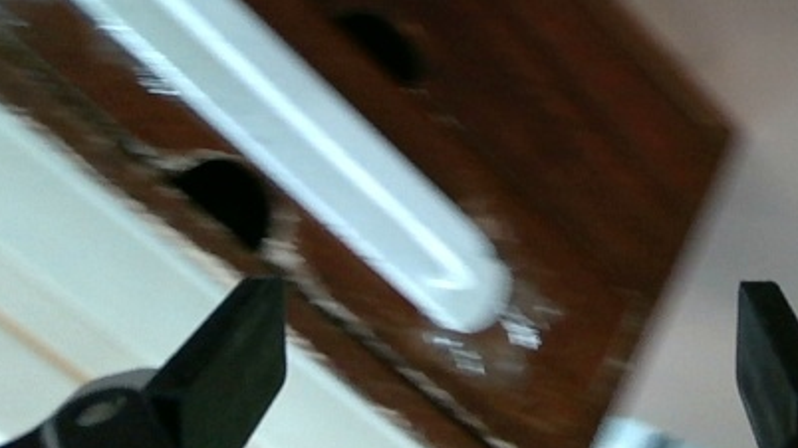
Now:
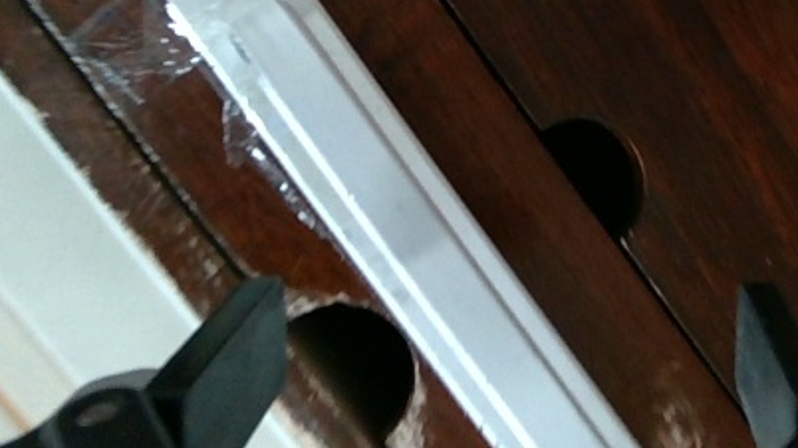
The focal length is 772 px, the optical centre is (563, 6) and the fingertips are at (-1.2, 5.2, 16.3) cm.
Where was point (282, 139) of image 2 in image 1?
[149, 37]
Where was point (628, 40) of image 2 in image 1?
out of view
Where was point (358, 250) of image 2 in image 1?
[222, 112]
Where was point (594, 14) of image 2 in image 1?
out of view
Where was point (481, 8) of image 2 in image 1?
out of view
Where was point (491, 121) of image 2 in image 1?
[301, 16]
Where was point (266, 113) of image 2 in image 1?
[131, 19]
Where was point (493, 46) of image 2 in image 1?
out of view
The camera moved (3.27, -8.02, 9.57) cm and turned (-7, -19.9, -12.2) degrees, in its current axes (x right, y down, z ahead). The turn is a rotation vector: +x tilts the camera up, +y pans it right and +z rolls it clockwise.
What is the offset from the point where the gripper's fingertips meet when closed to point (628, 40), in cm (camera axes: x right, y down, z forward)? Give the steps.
Match in image 1: out of view, so can't triangulate
Depth ≈ 24.5 cm
Right of the camera = (x - centre x) * depth / focal length = (628 - 563) * 24.5 / 772 = 2.1 cm
Down from the camera = (y - centre y) * depth / focal length = (40 - 6) * 24.5 / 772 = 1.1 cm
From the fingertips = (right, down, depth) - fingertips = (2.1, 1.1, 24.5) - (-1.2, 5.2, 16.3) = (3.3, -4.1, 8.2) cm
Would the fingertips close on that exact spot? no
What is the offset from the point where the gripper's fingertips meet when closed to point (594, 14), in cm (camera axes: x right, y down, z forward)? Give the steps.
Match in image 1: out of view, so can't triangulate
Depth ≈ 24.1 cm
Right of the camera = (x - centre x) * depth / focal length = (594 - 563) * 24.1 / 772 = 1.0 cm
Down from the camera = (y - centre y) * depth / focal length = (14 - 6) * 24.1 / 772 = 0.2 cm
From the fingertips = (right, down, depth) - fingertips = (1.0, 0.2, 24.1) - (-1.2, 5.2, 16.3) = (2.2, -5.0, 7.8) cm
Would the fingertips close on that exact spot? no
